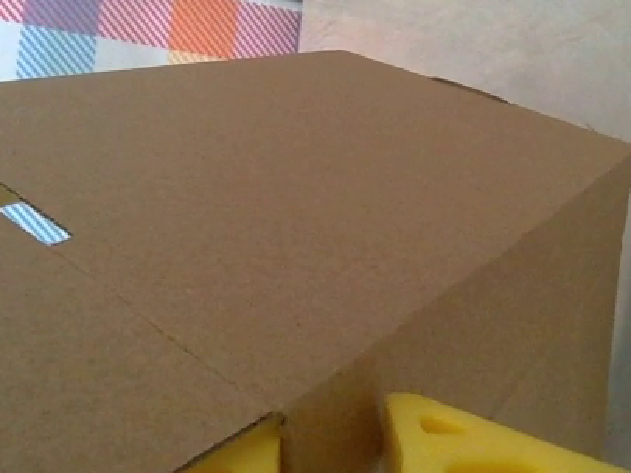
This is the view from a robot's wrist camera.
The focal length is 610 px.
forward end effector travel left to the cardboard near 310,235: 3 centimetres
